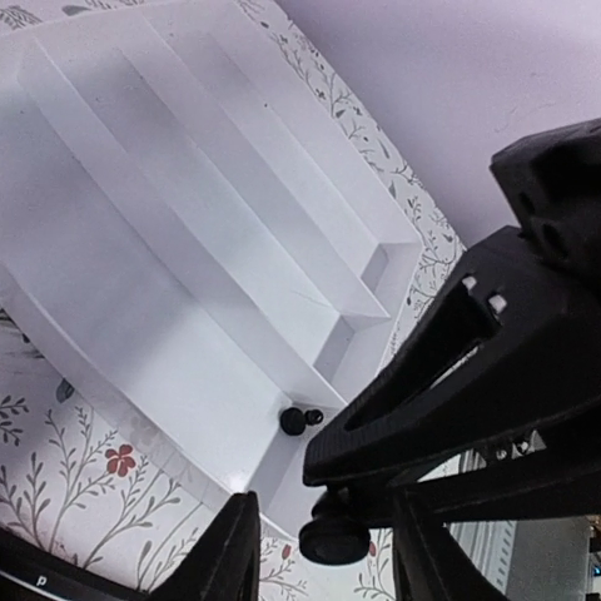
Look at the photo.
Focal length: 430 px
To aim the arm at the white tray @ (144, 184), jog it 0.083 metres left and 0.055 metres up.
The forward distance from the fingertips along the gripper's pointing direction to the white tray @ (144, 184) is 0.120 metres.
